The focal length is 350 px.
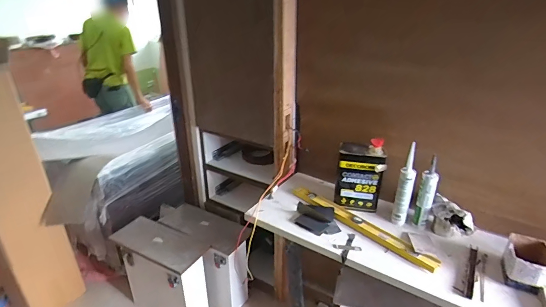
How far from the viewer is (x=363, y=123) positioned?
158.9 cm

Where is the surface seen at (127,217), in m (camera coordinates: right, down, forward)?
(-0.816, 0.357, 1.943)

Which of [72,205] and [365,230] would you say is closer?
[365,230]

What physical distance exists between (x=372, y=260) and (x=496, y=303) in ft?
1.172

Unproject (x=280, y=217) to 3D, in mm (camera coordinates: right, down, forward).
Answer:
(30, 245, 1332)

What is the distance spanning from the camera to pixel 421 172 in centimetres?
127.8

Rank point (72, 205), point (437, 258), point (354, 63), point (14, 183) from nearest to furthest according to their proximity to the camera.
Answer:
point (437, 258) → point (354, 63) → point (14, 183) → point (72, 205)

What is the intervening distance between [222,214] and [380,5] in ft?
4.536

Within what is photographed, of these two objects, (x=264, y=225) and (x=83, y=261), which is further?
(x=83, y=261)

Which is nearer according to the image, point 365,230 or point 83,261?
point 365,230

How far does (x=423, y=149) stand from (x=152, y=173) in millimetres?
1458

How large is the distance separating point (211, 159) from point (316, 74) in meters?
0.741

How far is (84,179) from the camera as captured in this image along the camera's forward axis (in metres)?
2.035

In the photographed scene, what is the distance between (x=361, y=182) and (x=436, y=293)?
0.461 m

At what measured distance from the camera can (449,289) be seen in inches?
40.71

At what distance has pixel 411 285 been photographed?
105.7cm

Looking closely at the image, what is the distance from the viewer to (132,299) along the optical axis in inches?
77.43

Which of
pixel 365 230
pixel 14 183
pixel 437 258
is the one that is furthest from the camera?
pixel 14 183

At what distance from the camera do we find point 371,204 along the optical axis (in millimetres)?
1389

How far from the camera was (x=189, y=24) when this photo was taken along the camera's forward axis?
1569mm

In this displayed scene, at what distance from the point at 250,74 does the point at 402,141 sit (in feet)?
2.338

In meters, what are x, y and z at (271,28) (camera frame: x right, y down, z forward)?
(-0.006, -0.481, 1.338)

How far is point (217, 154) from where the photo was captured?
6.370 feet
